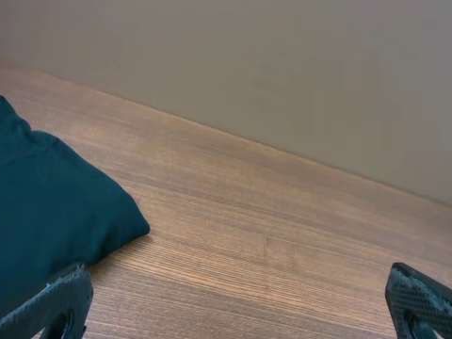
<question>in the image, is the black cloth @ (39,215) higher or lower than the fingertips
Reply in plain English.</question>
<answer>The black cloth @ (39,215) is higher in the image.</answer>
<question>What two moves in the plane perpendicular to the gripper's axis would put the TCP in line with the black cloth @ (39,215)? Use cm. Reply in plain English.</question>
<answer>To center the black cloth @ (39,215) on the tool axis, the gripper moves 18.2 cm to the left and 8.4 cm down.</answer>
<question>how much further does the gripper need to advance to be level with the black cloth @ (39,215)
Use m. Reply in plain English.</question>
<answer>Counting only the direction the gripper points, the black cloth @ (39,215) is ahead of the jaw tips by 0.156 m.</answer>
